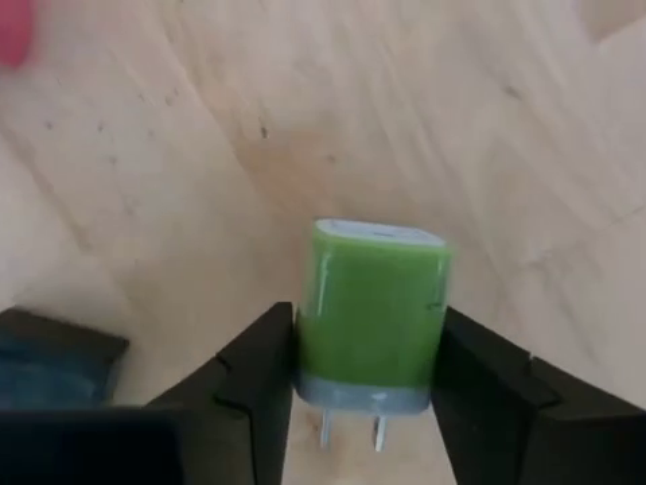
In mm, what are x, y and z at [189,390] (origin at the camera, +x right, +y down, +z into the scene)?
(-19, 21, 62)

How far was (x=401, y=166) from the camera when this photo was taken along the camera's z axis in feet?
0.395

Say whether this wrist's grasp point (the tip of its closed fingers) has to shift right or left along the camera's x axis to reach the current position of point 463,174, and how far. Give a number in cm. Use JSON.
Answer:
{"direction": "right", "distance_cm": 3.1}

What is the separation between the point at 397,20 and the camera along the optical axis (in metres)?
0.112

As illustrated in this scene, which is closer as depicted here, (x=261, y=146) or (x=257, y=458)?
(x=257, y=458)

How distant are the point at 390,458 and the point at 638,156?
4.61 inches

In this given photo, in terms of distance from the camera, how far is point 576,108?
0.391 ft

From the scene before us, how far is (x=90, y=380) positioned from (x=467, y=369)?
95 mm

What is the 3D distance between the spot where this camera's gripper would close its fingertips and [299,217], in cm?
3.3

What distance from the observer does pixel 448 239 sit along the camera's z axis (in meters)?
0.126

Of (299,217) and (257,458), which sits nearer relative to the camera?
(257,458)

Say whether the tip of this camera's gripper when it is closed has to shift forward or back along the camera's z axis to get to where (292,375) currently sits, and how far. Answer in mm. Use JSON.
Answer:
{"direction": "back", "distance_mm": 20}

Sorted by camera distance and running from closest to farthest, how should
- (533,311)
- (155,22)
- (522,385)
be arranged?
1. (522,385)
2. (155,22)
3. (533,311)

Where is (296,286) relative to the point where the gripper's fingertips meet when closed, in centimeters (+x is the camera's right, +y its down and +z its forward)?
(-1.6, -0.6, 1.7)

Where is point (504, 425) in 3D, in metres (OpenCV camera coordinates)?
(0.027, 0.027, 0.065)

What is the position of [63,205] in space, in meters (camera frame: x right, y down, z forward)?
(-0.072, -0.010, 0.118)

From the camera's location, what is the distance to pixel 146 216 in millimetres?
120

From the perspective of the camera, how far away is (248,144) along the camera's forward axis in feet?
0.384

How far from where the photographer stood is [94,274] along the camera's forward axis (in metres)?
0.123

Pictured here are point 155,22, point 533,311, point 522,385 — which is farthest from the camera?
point 533,311

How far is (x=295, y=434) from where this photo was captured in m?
0.138

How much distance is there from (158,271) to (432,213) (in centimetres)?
8.0

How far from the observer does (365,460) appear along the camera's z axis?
0.141m

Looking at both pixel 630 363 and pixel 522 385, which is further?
pixel 630 363

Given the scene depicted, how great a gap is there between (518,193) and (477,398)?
7.1 centimetres

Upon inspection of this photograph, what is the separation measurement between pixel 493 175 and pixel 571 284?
0.042 metres
